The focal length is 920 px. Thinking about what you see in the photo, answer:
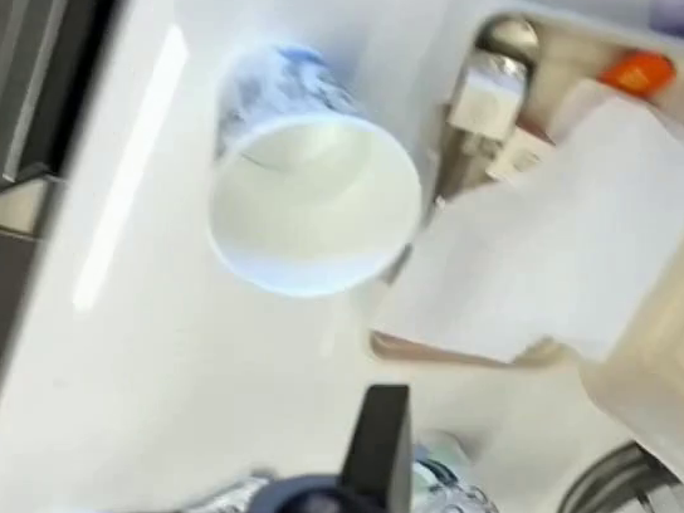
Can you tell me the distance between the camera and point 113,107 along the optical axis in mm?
470

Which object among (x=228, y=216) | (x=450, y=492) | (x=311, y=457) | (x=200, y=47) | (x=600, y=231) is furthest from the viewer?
(x=311, y=457)

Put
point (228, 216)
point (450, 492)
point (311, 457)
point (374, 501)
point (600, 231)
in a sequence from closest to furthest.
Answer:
point (374, 501) → point (228, 216) → point (600, 231) → point (450, 492) → point (311, 457)

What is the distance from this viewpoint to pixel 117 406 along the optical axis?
0.573m

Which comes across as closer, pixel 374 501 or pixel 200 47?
pixel 374 501

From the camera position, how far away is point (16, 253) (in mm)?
1504

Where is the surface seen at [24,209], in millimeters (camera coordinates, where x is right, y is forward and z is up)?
(-165, 524, 24)

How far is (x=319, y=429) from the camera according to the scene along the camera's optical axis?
0.615 m

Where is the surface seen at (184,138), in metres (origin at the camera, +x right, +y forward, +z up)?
(-0.077, 0.485, 0.058)

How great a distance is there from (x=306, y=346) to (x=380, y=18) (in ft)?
0.679

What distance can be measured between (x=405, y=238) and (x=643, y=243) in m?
0.169

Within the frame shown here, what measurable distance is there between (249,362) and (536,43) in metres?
0.255

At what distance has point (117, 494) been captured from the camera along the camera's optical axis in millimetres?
615

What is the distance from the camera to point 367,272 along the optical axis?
16.23 inches

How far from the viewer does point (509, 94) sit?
0.453 metres

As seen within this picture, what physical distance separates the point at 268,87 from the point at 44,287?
0.186 metres

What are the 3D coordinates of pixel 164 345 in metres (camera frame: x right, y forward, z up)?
(-0.101, 0.555, -0.052)

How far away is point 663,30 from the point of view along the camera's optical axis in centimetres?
49.5

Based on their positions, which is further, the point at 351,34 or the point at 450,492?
the point at 450,492

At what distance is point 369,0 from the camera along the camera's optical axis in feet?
1.513

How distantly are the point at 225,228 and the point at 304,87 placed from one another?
0.070 metres

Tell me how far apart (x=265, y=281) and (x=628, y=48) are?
0.788 feet

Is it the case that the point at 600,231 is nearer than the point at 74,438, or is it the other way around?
the point at 600,231
